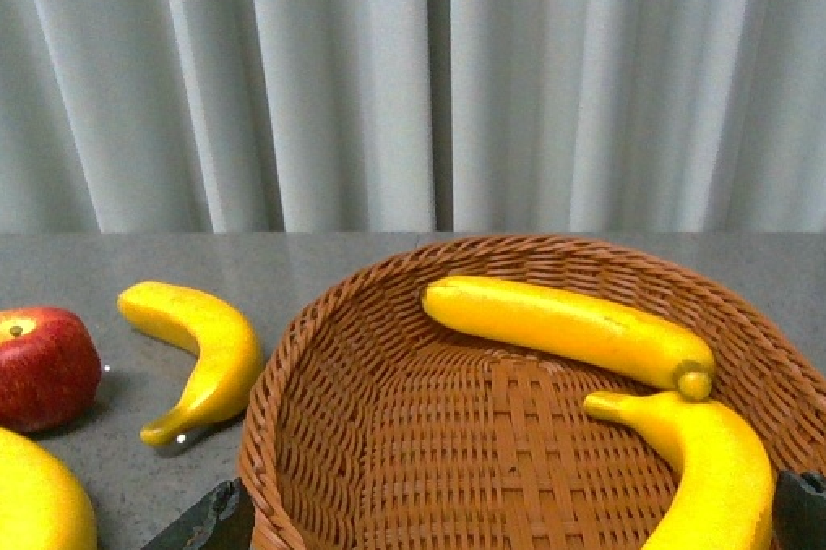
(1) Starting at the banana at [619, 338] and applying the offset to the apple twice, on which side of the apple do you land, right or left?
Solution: left
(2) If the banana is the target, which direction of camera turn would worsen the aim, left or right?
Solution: left
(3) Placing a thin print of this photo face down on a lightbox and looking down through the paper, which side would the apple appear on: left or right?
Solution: right
